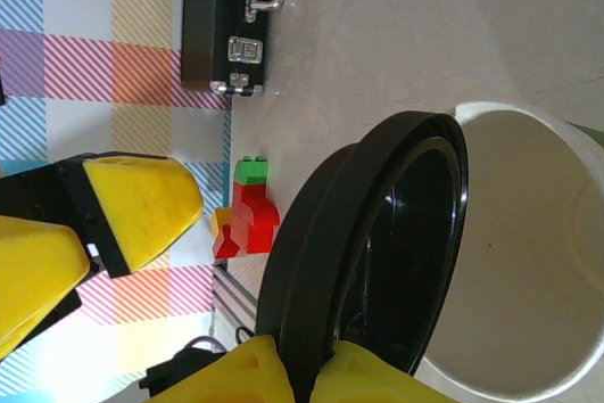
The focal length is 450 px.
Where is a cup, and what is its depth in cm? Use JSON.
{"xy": [568, 249], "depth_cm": 20.1}
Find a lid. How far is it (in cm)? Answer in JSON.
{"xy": [375, 208], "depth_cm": 8.9}
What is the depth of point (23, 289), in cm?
12.6
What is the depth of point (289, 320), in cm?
8.1
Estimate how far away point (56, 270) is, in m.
0.129
